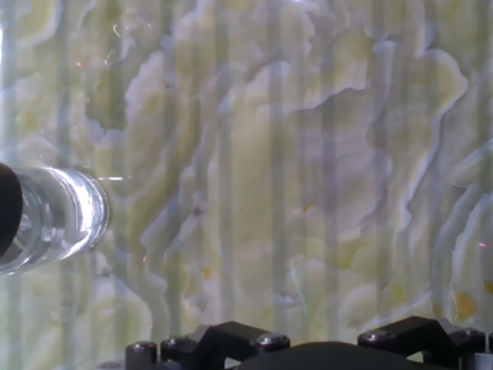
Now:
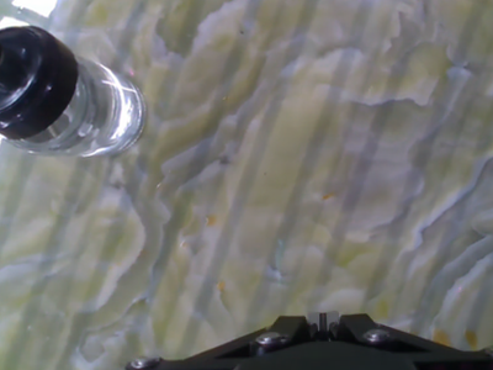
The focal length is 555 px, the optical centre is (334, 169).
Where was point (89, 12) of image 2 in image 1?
[19, 123]
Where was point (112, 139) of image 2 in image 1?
[82, 232]
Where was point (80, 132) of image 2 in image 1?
[45, 237]
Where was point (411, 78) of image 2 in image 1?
[341, 68]
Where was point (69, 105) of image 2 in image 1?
[23, 216]
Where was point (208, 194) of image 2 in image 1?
[195, 249]
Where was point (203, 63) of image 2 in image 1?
[143, 129]
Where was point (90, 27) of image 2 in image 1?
[25, 136]
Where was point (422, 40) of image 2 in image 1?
[337, 29]
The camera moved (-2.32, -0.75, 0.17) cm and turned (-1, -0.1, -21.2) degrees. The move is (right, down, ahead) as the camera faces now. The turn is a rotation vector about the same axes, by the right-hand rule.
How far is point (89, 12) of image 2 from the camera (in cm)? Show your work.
Same point in image 1: (19, 123)
Lens distortion: small
With the camera's turn undone = (19, 123) rotated by (1, 0.1, 21.2) degrees = (59, 3)
Shift in x = 59 − 89 = -30 px
Pixels from centre = 59 − 334 = -275 px
Depth = (focal length × move right − pixels from centre × move ahead) / shift = (555 × (-2.32) − (-275) × 0.17) / (-30) = (-1287.6 − (-46.75)) / (-30) = -1240.85 / (-30) = 41.4 cm
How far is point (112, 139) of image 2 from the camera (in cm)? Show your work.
Same point in image 1: (82, 232)
Lens distortion: small
With the camera's turn undone = (82, 232) rotated by (1, 0.1, 21.2) degrees = (79, 127)
Shift in x = 79 − 112 = -33 px
Pixels from centre = 79 − 334 = -255 px
Depth = (focal length × move right − pixels from centre × move ahead) / shift = (555 × (-2.32) − (-255) × 0.17) / (-33) = (-1287.6 − (-43.35)) / (-33) = -1244.25 / (-33) = 37.7 cm
